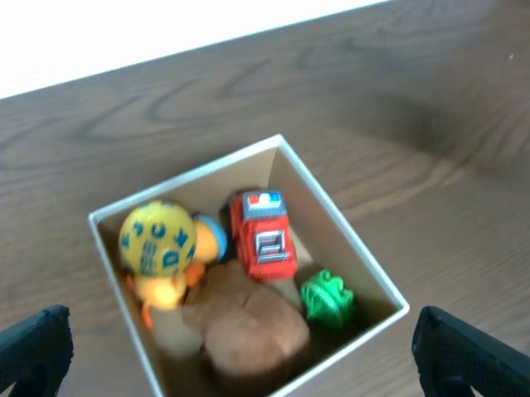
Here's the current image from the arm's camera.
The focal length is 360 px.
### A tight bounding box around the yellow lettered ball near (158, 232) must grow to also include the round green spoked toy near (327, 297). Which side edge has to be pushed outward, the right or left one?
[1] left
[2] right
2

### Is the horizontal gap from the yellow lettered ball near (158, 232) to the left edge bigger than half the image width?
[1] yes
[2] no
2

